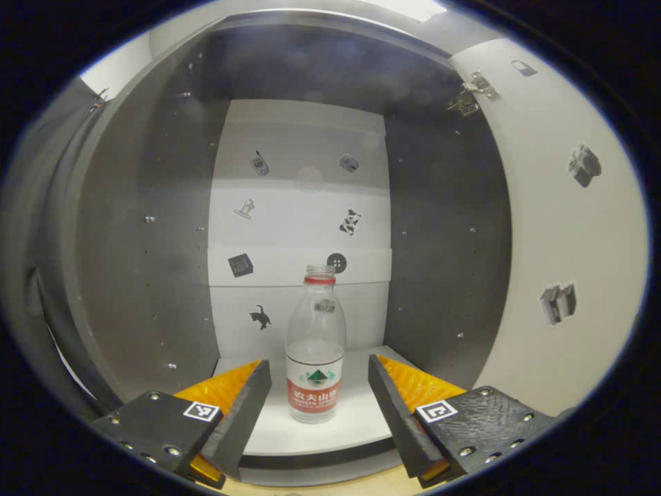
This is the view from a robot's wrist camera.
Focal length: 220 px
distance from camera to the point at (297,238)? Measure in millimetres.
417mm.

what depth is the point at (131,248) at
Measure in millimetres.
120mm.

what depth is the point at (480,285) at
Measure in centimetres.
22.9cm.

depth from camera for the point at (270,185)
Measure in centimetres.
40.1cm.

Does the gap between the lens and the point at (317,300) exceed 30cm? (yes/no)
No.

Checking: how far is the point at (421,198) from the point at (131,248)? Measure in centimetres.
40.7cm.

